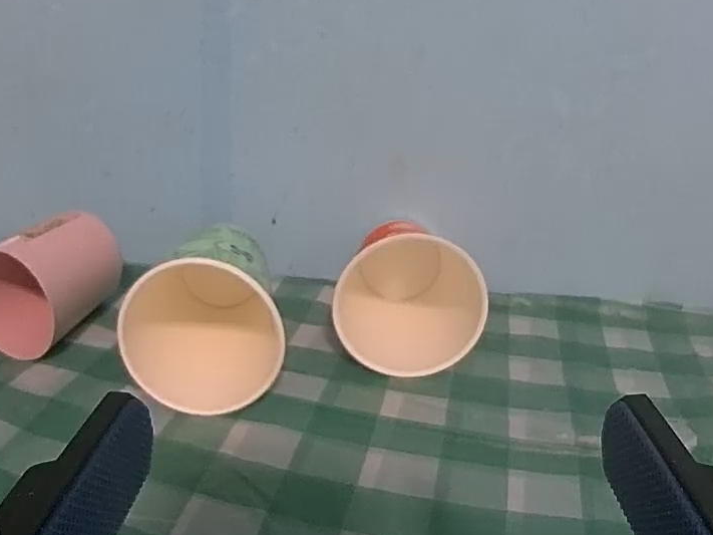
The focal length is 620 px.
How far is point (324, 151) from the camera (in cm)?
43.0
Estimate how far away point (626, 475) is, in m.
0.10
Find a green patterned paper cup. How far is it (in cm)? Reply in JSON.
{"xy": [201, 330], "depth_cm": 34.5}
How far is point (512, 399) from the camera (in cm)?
33.3
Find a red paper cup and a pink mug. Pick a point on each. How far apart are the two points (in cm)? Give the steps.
Red paper cup: at (412, 298), depth ~ 40.0 cm
Pink mug: at (16, 294), depth ~ 36.3 cm
Offset across the image ~ 26.5 cm
Depth offset = 40.0 - 36.3 = 3.7 cm
Distance = sqrt(offset across the image**2 + depth offset**2) = sqrt(26.5**2 + 3.7**2) = 26.8 cm
